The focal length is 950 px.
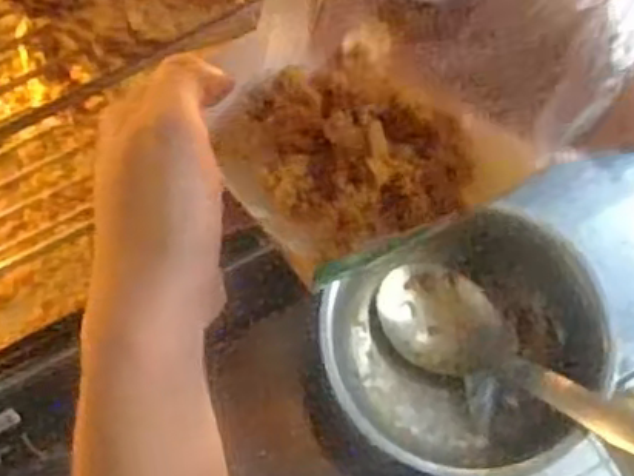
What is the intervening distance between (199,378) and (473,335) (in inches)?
15.53

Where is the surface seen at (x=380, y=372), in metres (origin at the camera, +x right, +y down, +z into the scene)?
(0.049, 0.104, 0.733)

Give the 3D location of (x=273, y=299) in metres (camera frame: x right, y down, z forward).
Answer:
(-0.037, 0.051, 0.777)

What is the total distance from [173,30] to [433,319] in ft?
1.194

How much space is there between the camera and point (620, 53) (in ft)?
0.964

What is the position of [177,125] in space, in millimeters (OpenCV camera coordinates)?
(-54, -43, 363)

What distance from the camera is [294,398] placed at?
0.777 m

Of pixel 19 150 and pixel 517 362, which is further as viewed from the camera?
pixel 517 362

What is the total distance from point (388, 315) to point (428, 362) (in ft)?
0.159

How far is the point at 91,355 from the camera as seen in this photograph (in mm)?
363

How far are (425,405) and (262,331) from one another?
0.147 metres

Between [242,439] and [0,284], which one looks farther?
[242,439]

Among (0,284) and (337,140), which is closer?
(337,140)

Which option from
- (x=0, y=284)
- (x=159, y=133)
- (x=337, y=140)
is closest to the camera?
(x=159, y=133)

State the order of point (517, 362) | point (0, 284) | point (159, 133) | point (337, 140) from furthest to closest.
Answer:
point (517, 362) → point (0, 284) → point (337, 140) → point (159, 133)

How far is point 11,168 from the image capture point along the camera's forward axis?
0.644 meters

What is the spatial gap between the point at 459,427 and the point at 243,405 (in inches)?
6.98

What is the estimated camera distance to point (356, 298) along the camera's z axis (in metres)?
0.749

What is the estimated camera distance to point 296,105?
42.3cm

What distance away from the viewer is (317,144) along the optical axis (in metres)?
0.417

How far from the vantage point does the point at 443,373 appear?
733 mm

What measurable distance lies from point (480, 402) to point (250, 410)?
0.616 ft

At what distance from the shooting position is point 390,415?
724 millimetres
